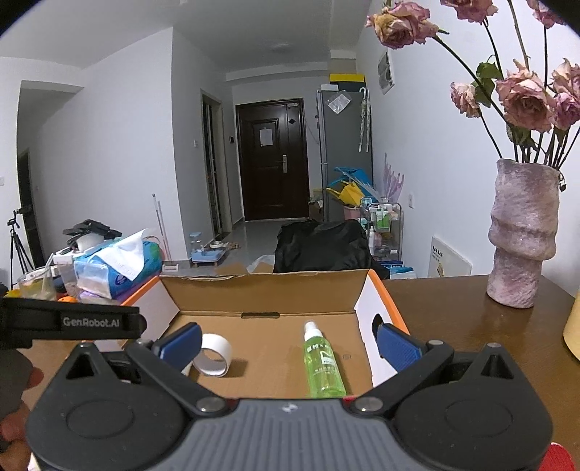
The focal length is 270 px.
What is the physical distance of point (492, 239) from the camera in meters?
0.364

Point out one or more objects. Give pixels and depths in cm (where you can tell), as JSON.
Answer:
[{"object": "green bottle", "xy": [323, 362], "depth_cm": 25.2}, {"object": "table", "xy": [453, 319], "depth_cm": 34.5}, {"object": "tape", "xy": [214, 353]}]

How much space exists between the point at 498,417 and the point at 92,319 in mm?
183

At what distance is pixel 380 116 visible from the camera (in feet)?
6.893

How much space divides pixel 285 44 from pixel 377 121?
6.354 ft

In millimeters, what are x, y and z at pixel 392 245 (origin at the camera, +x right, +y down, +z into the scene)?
(746, -119, 1894)

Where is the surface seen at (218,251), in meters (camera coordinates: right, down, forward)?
(-0.782, -0.110, 2.813)

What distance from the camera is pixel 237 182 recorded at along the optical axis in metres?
4.453

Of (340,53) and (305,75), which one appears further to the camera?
(305,75)

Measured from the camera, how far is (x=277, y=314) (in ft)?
1.317

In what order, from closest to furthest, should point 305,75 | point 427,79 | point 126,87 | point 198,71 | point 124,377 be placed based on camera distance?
point 124,377
point 427,79
point 126,87
point 198,71
point 305,75

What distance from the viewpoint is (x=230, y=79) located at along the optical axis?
3.681 meters

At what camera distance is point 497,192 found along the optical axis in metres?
0.341

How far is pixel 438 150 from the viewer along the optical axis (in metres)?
1.124

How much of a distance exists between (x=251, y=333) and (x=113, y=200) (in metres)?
2.983

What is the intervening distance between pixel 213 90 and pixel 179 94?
115.9 cm

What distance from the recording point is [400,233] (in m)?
1.828

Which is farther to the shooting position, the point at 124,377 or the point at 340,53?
the point at 340,53
